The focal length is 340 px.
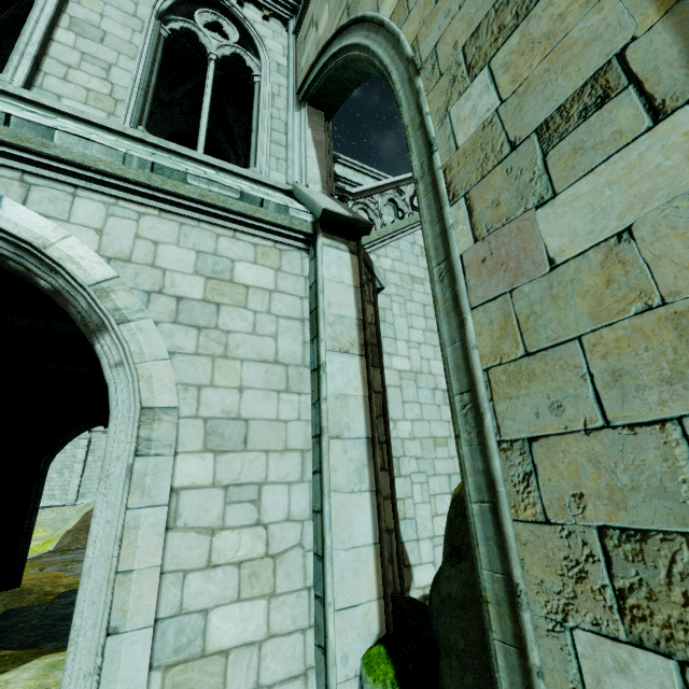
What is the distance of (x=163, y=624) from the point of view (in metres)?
2.87

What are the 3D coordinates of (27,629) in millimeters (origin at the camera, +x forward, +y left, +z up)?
(7344, 6759, -6070)

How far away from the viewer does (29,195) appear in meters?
3.47

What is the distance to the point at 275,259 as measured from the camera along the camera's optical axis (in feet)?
15.2

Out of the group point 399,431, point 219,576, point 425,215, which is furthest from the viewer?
point 399,431

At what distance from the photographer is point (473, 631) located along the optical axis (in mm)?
2445

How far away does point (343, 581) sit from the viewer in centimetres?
336

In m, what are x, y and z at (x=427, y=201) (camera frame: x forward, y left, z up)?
(2.83, -0.69, 1.17)

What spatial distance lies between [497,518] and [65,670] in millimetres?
3439

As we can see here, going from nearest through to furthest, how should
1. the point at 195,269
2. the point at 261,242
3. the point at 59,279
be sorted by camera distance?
1. the point at 59,279
2. the point at 195,269
3. the point at 261,242

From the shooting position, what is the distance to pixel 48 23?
15.9 ft

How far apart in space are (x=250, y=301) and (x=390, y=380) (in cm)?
340

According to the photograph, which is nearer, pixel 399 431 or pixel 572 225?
pixel 572 225

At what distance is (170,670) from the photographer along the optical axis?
2.80 m

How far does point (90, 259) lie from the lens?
3.46 meters

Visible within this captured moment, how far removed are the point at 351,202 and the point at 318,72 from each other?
2.41 m

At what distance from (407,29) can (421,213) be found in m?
2.11

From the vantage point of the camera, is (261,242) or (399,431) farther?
(399,431)

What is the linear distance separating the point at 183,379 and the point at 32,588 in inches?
462

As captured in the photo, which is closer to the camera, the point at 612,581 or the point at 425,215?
the point at 612,581

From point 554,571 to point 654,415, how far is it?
845mm

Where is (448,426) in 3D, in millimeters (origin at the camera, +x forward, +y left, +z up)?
(6984, -2106, -1670)

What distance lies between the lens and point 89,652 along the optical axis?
8.64 ft
